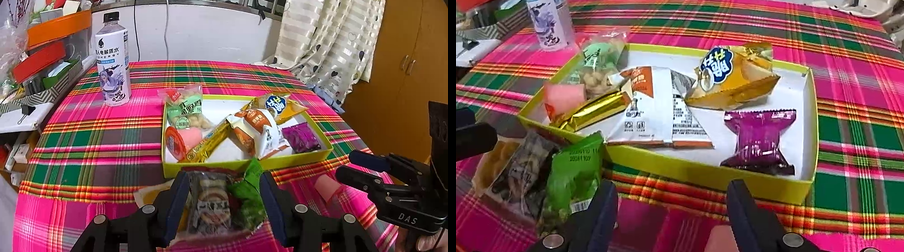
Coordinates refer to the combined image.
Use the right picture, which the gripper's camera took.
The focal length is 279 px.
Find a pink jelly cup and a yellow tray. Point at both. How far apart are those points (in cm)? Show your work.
Pink jelly cup: at (562, 96), depth ≈ 27.5 cm
Yellow tray: at (707, 169), depth ≈ 20.0 cm
Gap in the image plane ≈ 15.1 cm
Depth gap = 27.5 - 20.0 = 7.5 cm
Total distance = sqrt(gap in the image plane^2 + depth gap^2) = sqrt(15.1^2 + 7.5^2) = 16.9 cm
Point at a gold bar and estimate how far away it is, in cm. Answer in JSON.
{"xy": [594, 112], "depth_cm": 27.4}
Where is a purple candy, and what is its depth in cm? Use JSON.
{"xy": [759, 139], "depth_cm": 20.6}
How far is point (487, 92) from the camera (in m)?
0.365
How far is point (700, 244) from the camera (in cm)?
18.3
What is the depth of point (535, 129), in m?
0.251
